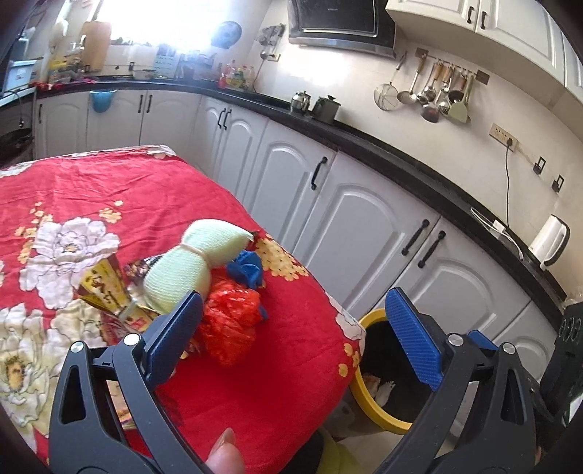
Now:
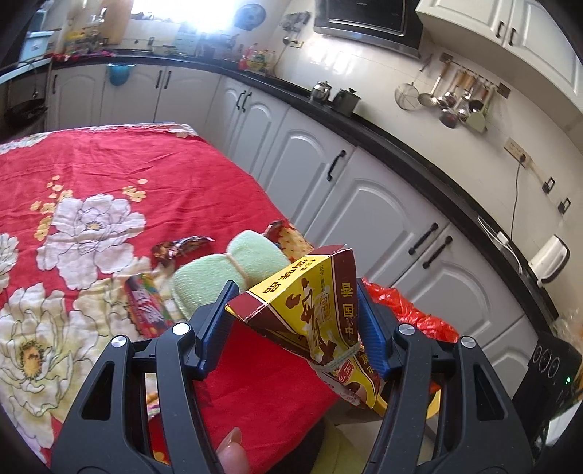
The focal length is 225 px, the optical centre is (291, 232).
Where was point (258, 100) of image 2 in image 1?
[238, 116]
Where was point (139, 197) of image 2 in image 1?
[114, 219]
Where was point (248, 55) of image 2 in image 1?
[227, 73]
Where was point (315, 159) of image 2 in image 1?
[298, 169]
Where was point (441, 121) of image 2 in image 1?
[423, 117]
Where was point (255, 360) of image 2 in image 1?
[229, 377]
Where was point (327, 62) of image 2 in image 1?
[305, 73]
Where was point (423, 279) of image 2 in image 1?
[421, 279]
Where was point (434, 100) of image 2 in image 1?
[413, 97]
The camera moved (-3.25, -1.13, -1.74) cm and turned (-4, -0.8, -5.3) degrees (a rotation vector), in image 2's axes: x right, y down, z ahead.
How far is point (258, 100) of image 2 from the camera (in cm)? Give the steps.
Same point in image 1: (238, 116)
Lens distortion: too large to triangulate
Estimated depth ~ 104.0 cm
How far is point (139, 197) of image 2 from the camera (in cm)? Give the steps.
Same point in image 1: (114, 219)
Lens distortion: too large to triangulate
Estimated depth ~ 29.3 cm
